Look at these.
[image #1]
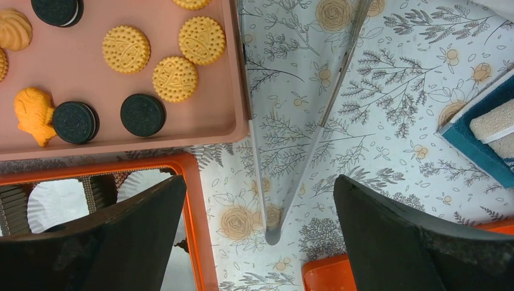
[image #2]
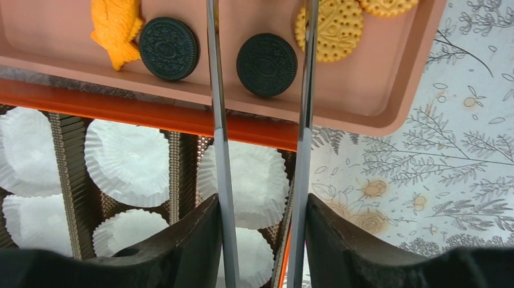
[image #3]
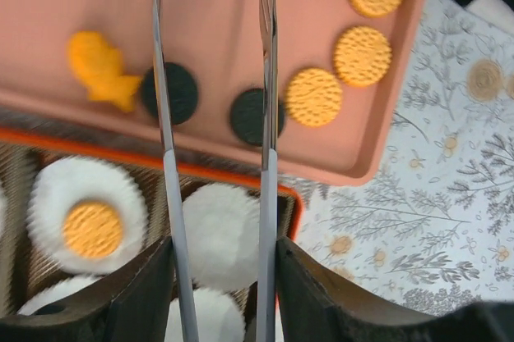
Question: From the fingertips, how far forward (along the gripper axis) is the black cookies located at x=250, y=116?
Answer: 150 millimetres in the pointing direction.

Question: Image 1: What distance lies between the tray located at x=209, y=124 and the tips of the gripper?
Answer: About 155 millimetres.

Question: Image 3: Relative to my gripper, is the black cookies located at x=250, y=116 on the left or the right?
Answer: Going by the photo, right.

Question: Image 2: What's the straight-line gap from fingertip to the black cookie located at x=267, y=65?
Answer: approx 111 millimetres

